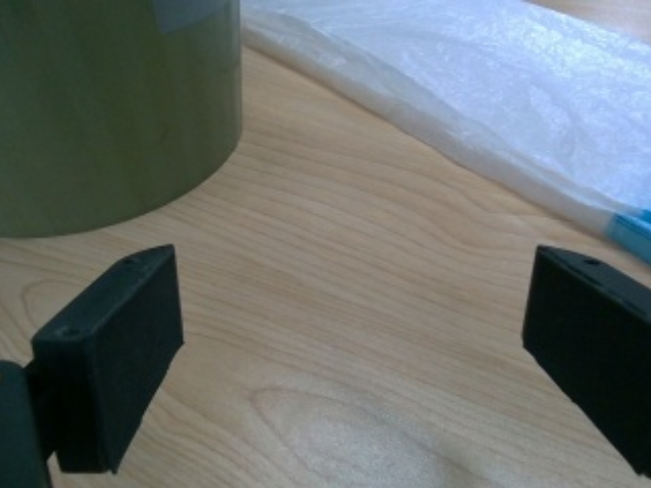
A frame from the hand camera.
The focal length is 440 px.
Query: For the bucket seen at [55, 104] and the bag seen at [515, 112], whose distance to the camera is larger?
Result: The more distant is the bag.
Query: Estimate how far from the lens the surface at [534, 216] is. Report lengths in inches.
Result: Close to 7.7 in.
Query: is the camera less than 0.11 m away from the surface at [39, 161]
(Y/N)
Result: N.
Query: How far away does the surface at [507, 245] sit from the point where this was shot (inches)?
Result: It's roughly 7.2 in from the lens.
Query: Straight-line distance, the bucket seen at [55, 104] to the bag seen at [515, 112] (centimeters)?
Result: About 22.8 cm apart.
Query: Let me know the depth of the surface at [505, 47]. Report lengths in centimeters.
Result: Roughly 32.3 cm from the viewpoint.
